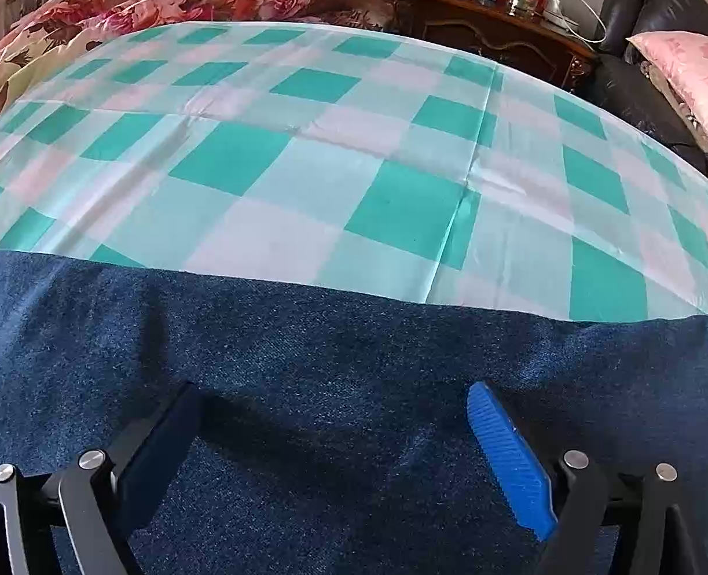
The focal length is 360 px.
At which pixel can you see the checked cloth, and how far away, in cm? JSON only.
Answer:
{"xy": [393, 151], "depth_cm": 19.9}

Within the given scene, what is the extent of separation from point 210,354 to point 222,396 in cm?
1.5

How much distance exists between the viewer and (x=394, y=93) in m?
0.245

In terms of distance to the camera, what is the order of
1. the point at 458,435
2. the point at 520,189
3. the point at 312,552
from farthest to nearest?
1. the point at 520,189
2. the point at 458,435
3. the point at 312,552

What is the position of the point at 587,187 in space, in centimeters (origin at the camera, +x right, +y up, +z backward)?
(16.4, 7.0, -20.2)

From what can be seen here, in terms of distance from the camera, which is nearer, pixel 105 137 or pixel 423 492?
pixel 423 492

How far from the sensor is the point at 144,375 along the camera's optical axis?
0.104 m

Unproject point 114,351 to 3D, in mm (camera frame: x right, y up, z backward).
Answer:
(-87, -24, -107)

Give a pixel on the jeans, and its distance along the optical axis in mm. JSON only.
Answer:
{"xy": [335, 347], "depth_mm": 114}

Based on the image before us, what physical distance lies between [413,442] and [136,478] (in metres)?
0.078

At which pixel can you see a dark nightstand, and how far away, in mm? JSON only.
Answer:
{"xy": [498, 24], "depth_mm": 664}

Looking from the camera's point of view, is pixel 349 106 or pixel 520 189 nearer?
pixel 520 189

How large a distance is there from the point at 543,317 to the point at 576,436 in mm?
48

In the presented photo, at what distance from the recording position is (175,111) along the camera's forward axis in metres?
0.224

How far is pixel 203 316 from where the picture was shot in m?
0.117

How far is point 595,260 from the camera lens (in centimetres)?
16.4

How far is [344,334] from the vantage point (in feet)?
0.381

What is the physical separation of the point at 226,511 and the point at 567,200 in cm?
23.4

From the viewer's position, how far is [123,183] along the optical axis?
17.8 centimetres

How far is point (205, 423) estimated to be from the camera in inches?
3.92
